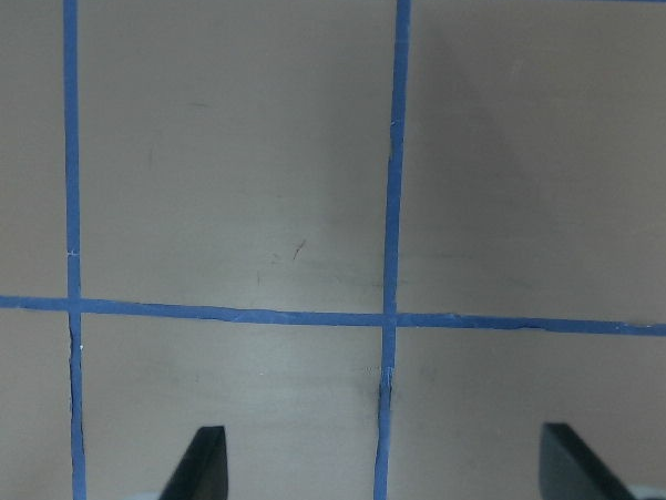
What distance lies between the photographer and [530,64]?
1.190 ft

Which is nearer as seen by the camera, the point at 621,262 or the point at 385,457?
the point at 621,262

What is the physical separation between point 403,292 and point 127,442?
24.9 centimetres

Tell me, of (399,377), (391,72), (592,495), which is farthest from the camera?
(399,377)

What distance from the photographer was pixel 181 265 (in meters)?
0.390

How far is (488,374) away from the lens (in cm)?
39.0

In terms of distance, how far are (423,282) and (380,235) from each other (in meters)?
0.048

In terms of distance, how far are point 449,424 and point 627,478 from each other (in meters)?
0.147

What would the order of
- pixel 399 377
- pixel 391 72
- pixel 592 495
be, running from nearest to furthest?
pixel 592 495, pixel 391 72, pixel 399 377

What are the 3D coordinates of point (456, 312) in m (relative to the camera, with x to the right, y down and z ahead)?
(0.093, 0.047, 0.386)

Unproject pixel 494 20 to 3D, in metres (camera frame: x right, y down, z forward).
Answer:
(0.114, -0.162, 0.360)

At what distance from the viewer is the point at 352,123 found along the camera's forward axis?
0.373 meters

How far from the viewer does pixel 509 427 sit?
1.294ft

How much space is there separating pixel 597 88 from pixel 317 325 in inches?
10.51

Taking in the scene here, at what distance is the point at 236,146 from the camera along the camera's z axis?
0.378m

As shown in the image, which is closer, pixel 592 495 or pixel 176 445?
pixel 592 495

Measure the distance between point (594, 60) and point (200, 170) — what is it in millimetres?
295

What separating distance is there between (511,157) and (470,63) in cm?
7.4

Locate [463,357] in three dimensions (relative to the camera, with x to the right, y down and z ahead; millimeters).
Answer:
(100, 82, 389)

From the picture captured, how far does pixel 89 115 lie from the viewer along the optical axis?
0.380 meters

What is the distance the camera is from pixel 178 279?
392 millimetres

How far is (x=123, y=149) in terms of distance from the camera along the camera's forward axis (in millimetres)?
382
